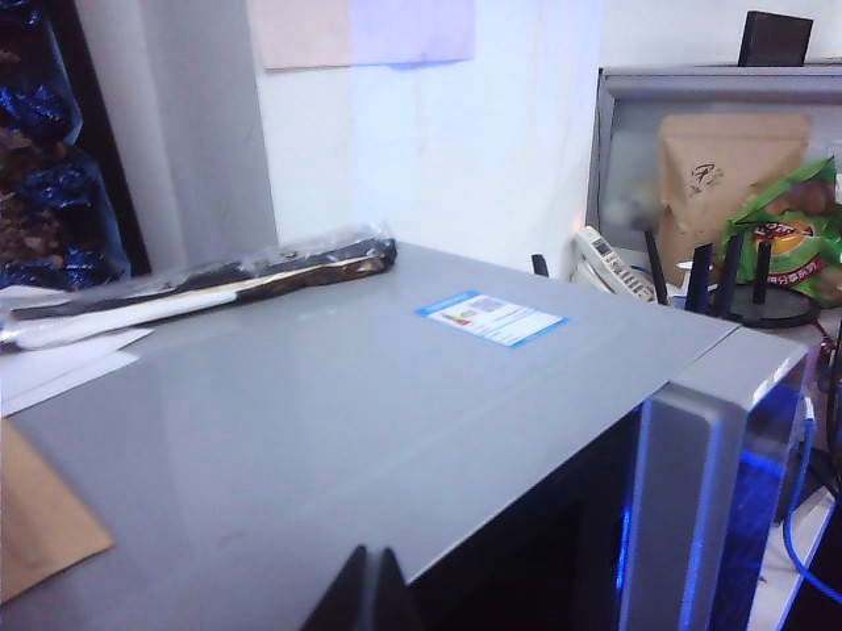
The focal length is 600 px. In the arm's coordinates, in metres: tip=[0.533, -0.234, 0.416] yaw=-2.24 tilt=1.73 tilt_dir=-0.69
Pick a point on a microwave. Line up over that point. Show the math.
Microwave: pixel (330, 435)
Going straight down, the gripper lands: below the image
Error right in the image: about -0.028 m
Error up in the image: about 0.099 m
Image right, in the arm's axes = (cos(yaw), sin(yaw)) = (cos(-2.24), sin(-2.24)) = (-0.620, -0.784)
Image up, in the arm's axes = (-sin(yaw), cos(yaw)) = (0.784, -0.620)
Move = error right * image right + error up * image up = -0.028 * (-0.620, -0.784) + 0.099 * (0.784, -0.620) = (0.095, -0.039) m
New position = tip + move = (0.533, -0.234) + (0.095, -0.039) = (0.628, -0.273) m
Length of the move = sqrt(0.095^2 + (-0.039)^2) = 0.103 m
Lined up already (within 0.02 m)? 0.103 >= 0.02, so no
